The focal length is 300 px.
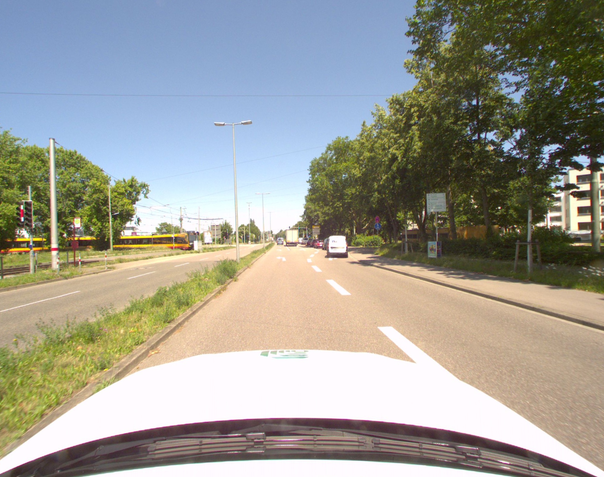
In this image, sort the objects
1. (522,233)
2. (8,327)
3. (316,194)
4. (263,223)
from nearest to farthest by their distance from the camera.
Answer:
1. (8,327)
2. (522,233)
3. (263,223)
4. (316,194)

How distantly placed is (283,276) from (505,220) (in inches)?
1944

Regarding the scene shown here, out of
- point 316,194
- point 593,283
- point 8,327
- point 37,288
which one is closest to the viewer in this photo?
point 8,327

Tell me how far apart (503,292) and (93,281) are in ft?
49.4

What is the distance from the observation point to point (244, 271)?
1413 cm

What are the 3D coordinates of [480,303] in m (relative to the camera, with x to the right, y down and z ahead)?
(4.11, 1.49, 7.23)

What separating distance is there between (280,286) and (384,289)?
127 inches

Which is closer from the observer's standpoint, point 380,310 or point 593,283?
point 380,310

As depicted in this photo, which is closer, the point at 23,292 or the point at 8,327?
the point at 8,327

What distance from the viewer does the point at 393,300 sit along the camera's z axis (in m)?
7.47

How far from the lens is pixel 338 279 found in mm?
11499

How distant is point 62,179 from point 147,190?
46.6ft

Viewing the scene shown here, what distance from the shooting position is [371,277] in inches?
485

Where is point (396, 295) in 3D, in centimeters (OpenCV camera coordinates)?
(254, 151, 826)

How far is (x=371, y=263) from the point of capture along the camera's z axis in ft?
58.7

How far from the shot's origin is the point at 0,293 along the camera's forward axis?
10129mm

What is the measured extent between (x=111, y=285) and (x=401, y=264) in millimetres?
14330

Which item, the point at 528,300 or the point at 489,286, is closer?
the point at 528,300

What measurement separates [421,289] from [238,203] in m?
12.2

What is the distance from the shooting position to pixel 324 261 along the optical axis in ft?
67.1

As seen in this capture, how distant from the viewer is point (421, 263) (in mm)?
16835

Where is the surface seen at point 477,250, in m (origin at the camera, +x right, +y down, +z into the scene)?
(10.87, 0.70, 19.42)

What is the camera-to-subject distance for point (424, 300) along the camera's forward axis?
7515 mm
